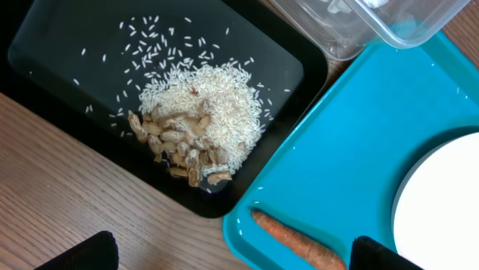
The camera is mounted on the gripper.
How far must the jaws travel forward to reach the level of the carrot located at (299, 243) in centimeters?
15.7 centimeters

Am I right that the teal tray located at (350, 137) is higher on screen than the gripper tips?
yes

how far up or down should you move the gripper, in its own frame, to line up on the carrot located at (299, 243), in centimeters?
down 15.5 centimeters

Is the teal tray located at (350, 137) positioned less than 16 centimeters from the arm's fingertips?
no

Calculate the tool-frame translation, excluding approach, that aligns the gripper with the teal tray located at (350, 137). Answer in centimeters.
right 12.2 centimeters, then down 5.4 centimeters

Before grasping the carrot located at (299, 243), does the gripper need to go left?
no

